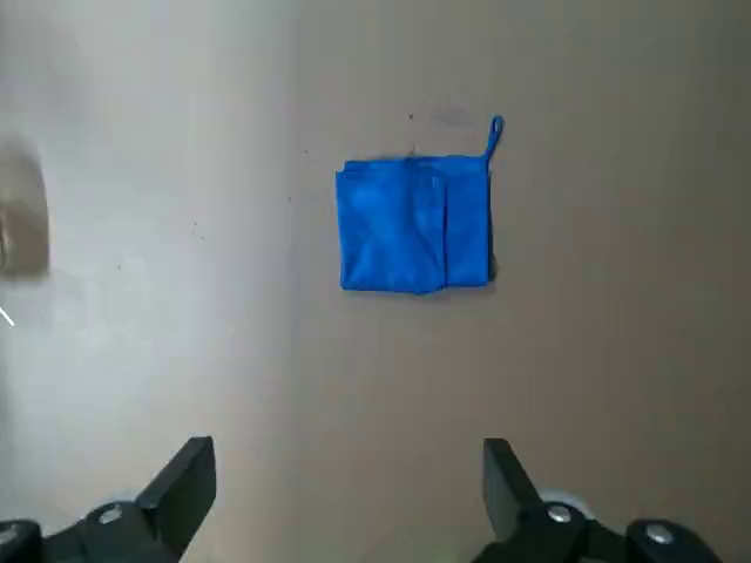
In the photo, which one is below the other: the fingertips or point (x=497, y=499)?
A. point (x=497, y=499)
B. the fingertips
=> A. point (x=497, y=499)
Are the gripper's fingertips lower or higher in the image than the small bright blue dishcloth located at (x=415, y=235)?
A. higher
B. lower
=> B. lower
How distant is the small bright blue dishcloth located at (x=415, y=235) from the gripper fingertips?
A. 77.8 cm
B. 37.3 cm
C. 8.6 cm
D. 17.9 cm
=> B. 37.3 cm
